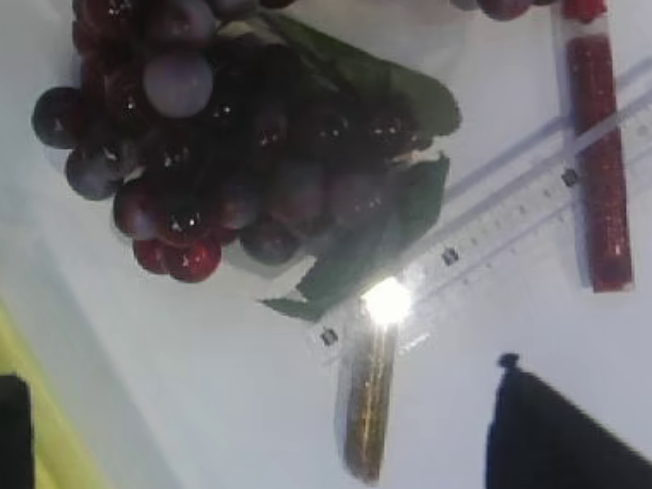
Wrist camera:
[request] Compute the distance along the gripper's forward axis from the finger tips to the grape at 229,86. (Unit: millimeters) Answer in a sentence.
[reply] Projected onto the approach axis, the distance from the fingertips to the grape at 229,86 comes to 131 mm.
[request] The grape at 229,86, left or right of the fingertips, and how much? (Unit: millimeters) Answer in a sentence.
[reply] To be in line with the grape at 229,86, the fingertips should slide 8 mm left.
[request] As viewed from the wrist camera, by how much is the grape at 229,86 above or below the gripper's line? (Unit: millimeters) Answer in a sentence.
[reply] The TCP, moving up or down in the tool frame to center on the grape at 229,86, needs to go 21 mm up.
